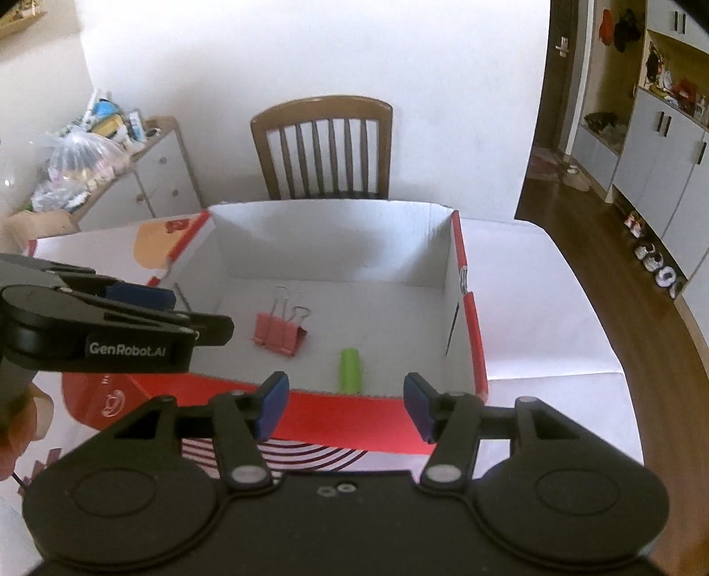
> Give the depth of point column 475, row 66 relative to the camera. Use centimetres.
Roughly 79 centimetres.
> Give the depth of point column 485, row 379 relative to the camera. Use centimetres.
Roughly 18 centimetres.
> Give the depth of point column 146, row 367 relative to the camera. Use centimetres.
Roughly 11 centimetres.
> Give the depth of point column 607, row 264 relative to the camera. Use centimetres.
Roughly 144 centimetres.
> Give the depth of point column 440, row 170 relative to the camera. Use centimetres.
Roughly 110 centimetres.
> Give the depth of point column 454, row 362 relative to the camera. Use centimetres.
Roughly 26 centimetres.
